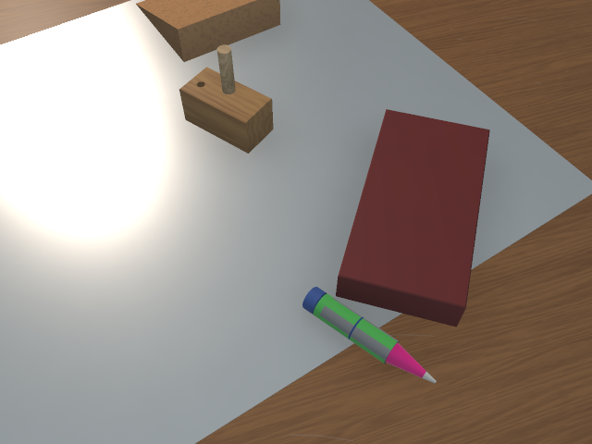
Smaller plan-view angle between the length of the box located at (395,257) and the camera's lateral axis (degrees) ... 74°
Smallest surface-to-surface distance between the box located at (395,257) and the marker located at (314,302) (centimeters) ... 0.6 centimeters
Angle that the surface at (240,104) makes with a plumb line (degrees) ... 90°
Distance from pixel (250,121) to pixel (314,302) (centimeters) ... 15.8 centimeters
